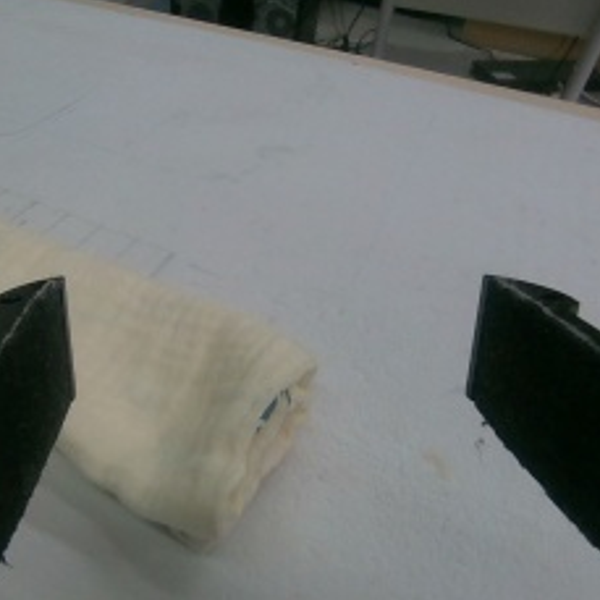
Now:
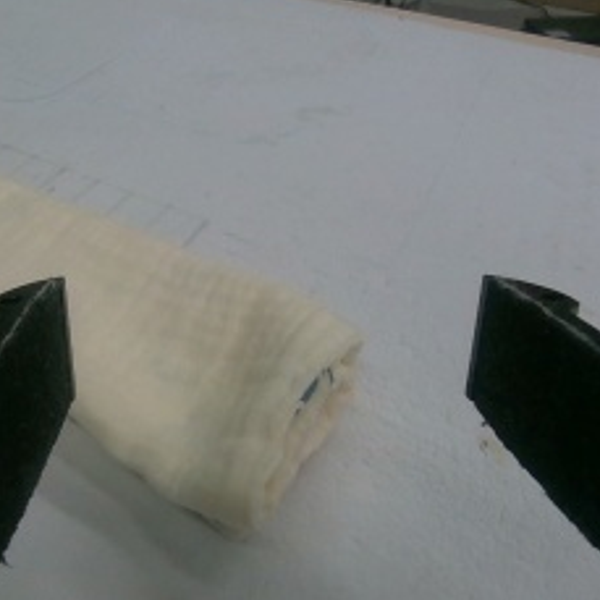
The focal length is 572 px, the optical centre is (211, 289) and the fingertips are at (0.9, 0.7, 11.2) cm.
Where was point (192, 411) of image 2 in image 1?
[162, 432]
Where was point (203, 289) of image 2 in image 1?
[170, 318]
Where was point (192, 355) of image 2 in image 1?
[161, 379]
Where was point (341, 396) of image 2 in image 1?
[298, 417]
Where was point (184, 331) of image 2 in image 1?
[153, 357]
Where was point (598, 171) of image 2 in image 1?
[532, 209]
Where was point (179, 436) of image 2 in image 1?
[150, 456]
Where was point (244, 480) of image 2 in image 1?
[210, 493]
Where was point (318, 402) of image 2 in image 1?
[277, 421]
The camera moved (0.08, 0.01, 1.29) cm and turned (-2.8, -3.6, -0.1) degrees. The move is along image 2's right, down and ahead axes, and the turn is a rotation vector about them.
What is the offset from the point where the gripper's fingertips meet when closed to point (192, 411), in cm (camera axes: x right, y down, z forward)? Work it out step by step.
Same point in image 1: (162, 432)
Lens distortion: small
Corrected for the turn = (162, 432) rotated by (2.8, 3.6, 0.1) degrees = (198, 402)
Disparity in y = 402 - 411 = -9 px, too small to triangulate
Estimated depth ≈ 15.8 cm
Right of the camera = (x - centre x) · depth / focal length = (192 - 211) · 15.8 / 572 = -0.5 cm
Down from the camera = (y - centre y) · depth / focal length = (411 - 289) · 15.8 / 572 = 3.4 cm
From the fingertips = (right, down, depth) - fingertips = (-0.5, 3.4, 15.8) - (0.9, 0.7, 11.2) = (-1.4, 2.7, 4.6) cm
Between the fingers? no
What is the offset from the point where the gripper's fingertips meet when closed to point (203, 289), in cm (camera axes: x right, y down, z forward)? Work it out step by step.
Same point in image 1: (170, 318)
Lens distortion: small
Corrected for the turn = (170, 318) rotated by (2.8, 3.6, 0.1) degrees = (206, 290)
Disparity in x = 206 - 203 = 3 px, too small to triangulate
Estimated depth ≈ 18.6 cm
Right of the camera = (x - centre x) · depth / focal length = (203 - 211) · 18.6 / 572 = -0.3 cm
Down from the camera = (y - centre y) · depth / focal length = (289 - 289) · 18.6 / 572 = 0.0 cm
From the fingertips = (right, down, depth) - fingertips = (-0.3, 0.0, 18.6) - (0.9, 0.7, 11.2) = (-1.2, -0.7, 7.4) cm
Between the fingers? no
